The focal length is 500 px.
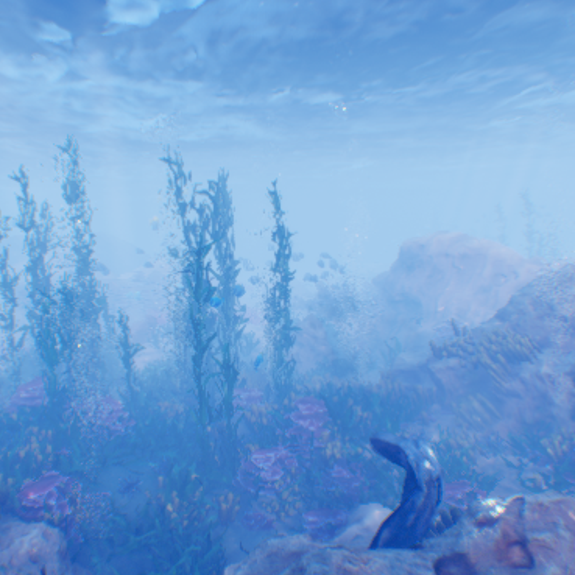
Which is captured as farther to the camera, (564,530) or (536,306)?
(536,306)

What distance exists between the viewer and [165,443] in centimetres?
1285

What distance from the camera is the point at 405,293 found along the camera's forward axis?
24.9 meters

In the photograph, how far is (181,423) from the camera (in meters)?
14.3

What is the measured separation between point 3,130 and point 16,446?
24.9 meters

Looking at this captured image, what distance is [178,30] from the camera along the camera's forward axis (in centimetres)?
1637

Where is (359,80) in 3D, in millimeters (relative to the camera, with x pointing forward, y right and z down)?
(23234, 3162, -9403)

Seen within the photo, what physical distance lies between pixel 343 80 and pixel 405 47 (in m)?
4.17

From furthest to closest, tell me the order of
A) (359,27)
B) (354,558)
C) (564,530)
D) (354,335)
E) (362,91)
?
(354,335), (362,91), (359,27), (564,530), (354,558)

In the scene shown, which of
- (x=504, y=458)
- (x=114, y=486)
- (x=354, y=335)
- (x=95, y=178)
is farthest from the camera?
(x=95, y=178)

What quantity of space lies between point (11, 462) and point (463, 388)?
39.1 feet

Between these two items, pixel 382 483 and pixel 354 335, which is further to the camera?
pixel 354 335

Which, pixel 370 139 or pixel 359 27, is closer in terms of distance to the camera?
pixel 359 27

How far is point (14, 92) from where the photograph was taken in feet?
71.8

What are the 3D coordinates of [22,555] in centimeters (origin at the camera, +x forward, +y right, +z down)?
(781, -438, 442)

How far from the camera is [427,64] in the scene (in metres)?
21.6

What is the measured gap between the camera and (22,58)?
704 inches

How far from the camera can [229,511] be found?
11.4 meters

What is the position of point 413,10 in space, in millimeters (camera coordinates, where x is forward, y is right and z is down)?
(16113, 3862, -8632)

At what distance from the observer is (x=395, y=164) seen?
55.1 m

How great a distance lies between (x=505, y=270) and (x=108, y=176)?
145 ft

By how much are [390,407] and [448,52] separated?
555 inches

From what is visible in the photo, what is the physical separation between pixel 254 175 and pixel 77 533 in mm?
52865
